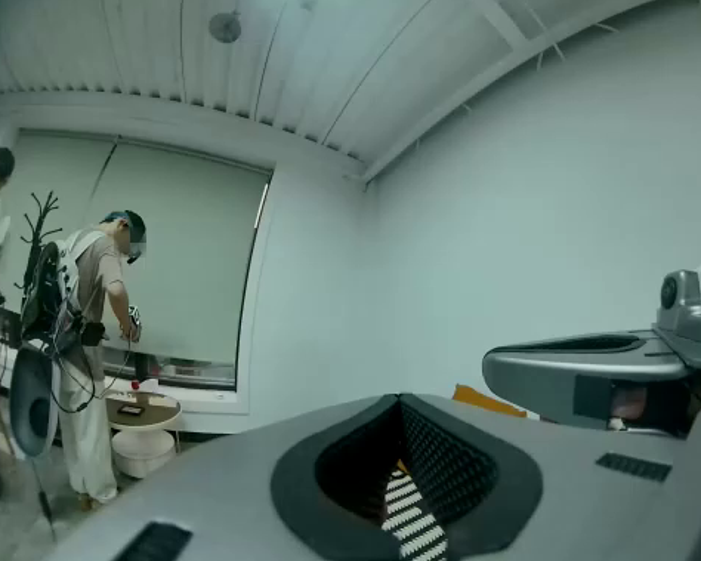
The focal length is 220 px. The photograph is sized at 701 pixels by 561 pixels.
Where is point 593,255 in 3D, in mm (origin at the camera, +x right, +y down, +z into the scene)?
(1019, -124, 607)

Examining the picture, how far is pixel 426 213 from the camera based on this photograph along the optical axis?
1.63 meters

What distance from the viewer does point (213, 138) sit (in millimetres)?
1731

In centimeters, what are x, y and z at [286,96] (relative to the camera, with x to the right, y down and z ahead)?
(-60.6, -156.1, 162.6)

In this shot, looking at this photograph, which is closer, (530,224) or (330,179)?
(530,224)

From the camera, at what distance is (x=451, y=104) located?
4.355 feet

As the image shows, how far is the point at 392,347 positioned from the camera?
5.513 feet

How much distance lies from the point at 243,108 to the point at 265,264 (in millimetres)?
1465

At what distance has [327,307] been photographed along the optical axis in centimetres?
215.1

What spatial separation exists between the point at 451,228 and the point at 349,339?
1.44m

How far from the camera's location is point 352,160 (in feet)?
7.73

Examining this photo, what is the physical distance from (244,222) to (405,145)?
5.394 feet

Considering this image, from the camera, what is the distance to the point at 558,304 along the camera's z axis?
0.72m

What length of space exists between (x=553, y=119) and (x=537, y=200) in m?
0.56

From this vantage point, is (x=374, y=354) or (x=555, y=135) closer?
(x=555, y=135)

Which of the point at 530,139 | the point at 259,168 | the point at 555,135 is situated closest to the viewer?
the point at 555,135

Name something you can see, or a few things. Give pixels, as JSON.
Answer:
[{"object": "small round table", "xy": [144, 418]}]

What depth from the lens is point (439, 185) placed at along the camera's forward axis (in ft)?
5.12
